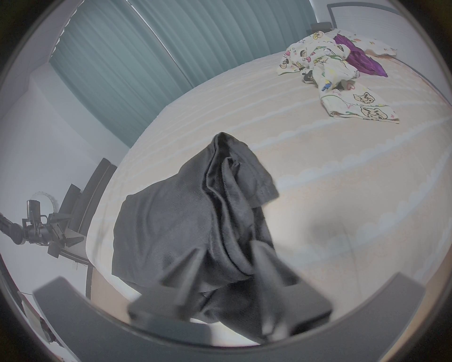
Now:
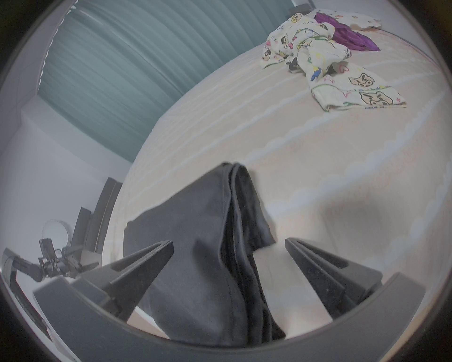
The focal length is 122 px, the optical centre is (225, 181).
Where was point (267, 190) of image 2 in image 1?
[279, 167]
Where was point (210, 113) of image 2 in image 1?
[224, 105]
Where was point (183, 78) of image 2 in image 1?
[196, 71]
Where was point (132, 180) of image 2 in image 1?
[132, 160]
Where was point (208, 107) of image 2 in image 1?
[223, 100]
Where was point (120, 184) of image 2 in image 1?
[114, 166]
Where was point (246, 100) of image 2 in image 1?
[261, 99]
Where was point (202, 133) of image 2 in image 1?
[216, 121]
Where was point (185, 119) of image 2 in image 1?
[196, 108]
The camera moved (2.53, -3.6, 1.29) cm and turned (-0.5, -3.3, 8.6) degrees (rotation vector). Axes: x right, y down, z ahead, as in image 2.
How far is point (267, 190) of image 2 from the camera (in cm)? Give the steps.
In image 1: (279, 167)
Lens distortion: small
With the camera's turn undone = (279, 167) rotated by (0.5, 3.3, -8.6) degrees = (285, 157)
Disparity in y = 157 − 190 = -33 px
Pixels from centre = 157 − 181 = -24 px
Depth = (focal length × move down − pixels from centre × move ahead) / disparity = (122 × (-3.6) − (-24) × 1.29) / (-33) = (-439.2 − (-30.96)) / (-33) = -408.24 / (-33) = 12.4 cm
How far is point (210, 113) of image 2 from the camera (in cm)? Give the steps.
In image 1: (224, 105)
Lens distortion: too large to triangulate
Estimated depth ≈ 31.0 cm
